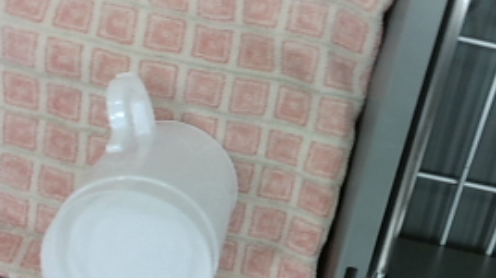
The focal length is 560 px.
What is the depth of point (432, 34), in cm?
24.6
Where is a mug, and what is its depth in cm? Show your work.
Location: (132, 245)
Opposite edges: (79, 187), (221, 248)
Size in pixels = √((221 − 79)² + (248 − 187)²) = 155 px
Physical size ≈ 5.9 cm
Depth = focal length × physical size ÷ size in pixels = 560 × 5.9 ÷ 155 = 21.3 cm
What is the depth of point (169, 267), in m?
0.223
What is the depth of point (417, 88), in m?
0.254
